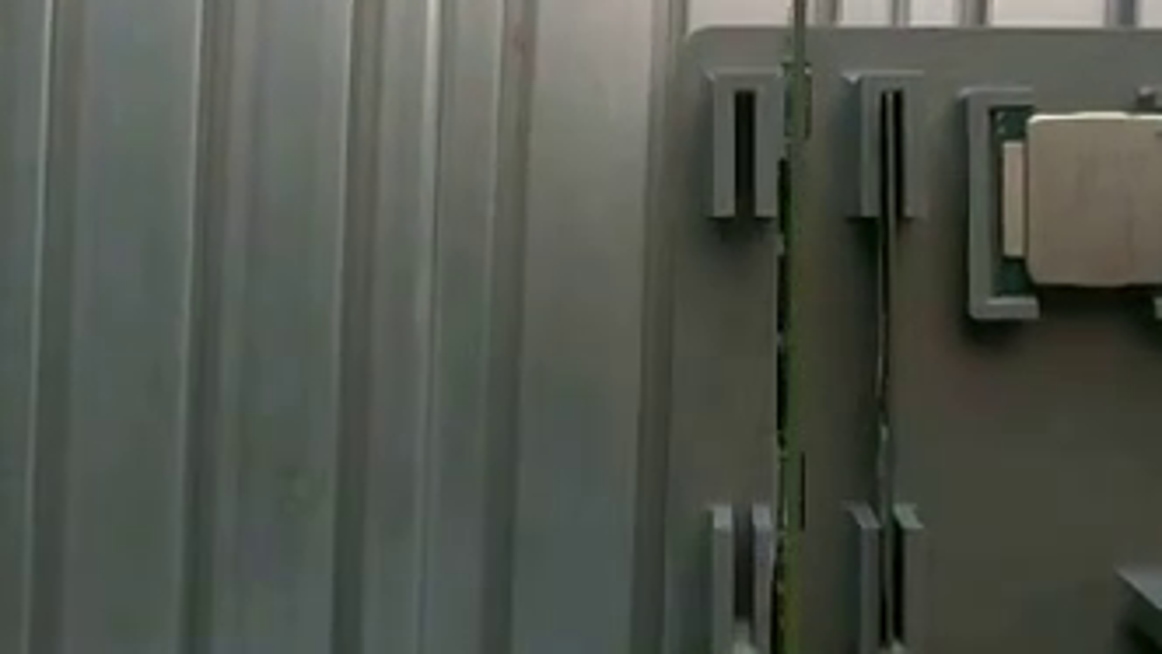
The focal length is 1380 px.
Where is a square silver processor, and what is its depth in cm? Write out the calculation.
Position in the image: (1097, 169)
Edge pixels: (1102, 113), (1102, 285)
Apparent size = 285 - 113 = 172 px
Real size ≈ 4.3 cm
Distance = focal length × real size / apparent size = 1380 × 4.3 / 172 = 34.5 cm
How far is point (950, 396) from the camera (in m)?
0.35
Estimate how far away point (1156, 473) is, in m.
0.36
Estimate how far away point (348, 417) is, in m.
0.36
